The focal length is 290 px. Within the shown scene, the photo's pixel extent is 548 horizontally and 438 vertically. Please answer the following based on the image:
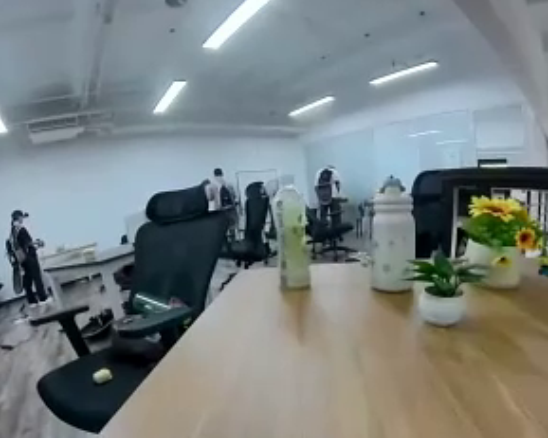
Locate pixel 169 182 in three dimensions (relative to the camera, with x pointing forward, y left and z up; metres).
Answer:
(5.411, 1.938, 0.743)

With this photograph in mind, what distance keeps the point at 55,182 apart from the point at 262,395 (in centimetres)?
582.4

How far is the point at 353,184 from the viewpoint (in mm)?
5776

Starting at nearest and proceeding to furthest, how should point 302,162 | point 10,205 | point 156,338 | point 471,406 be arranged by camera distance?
1. point 471,406
2. point 156,338
3. point 10,205
4. point 302,162

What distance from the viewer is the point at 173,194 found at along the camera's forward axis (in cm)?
126.3

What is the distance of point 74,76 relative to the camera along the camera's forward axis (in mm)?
3913

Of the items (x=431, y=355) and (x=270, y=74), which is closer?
(x=431, y=355)

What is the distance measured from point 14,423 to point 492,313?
218.1cm

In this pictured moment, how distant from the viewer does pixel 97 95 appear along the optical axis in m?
4.616

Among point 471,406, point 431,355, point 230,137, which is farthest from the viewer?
point 230,137

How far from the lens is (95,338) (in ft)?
6.946

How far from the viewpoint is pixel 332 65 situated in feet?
17.920

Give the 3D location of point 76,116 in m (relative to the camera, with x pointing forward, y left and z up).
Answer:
(4.552, 3.312, 1.999)

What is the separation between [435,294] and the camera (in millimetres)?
346

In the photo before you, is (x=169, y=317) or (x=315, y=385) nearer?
(x=315, y=385)

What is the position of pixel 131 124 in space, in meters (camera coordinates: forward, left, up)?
(5.084, 2.509, 1.849)

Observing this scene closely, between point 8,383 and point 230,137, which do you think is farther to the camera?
point 230,137

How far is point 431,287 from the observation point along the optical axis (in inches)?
14.19

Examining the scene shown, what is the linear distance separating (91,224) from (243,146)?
3.341 metres

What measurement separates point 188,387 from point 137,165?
5642 millimetres

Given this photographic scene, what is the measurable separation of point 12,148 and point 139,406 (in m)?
6.210

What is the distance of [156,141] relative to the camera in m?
5.409

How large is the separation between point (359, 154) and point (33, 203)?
6.039m
